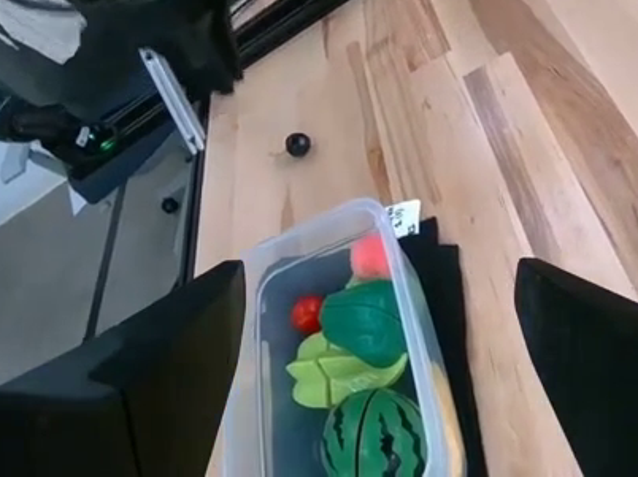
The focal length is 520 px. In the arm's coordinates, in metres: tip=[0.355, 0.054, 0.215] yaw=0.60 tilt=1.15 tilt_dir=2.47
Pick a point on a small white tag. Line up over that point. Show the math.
Small white tag: at (403, 213)
Spot straight below the gripper: (615, 471)
Error right in the image: about -0.091 m
Error up in the image: about 0.189 m
Image right, in the arm's axes = (cos(yaw), sin(yaw)) = (cos(0.60), sin(0.60)) = (0.825, 0.565)
Image up, in the arm's axes = (-sin(yaw), cos(yaw)) = (-0.565, 0.825)
Move = error right * image right + error up * image up = -0.091 * (0.825, 0.565) + 0.189 * (-0.565, 0.825) = (-0.182, 0.105) m
New position = tip + move = (0.355, 0.054) + (-0.182, 0.105) = (0.173, 0.159) m
Distance to move = sqrt((-0.182)^2 + 0.105^2) = 0.210 m
Lined up already (within 0.02 m)? 0.210 >= 0.02, so no
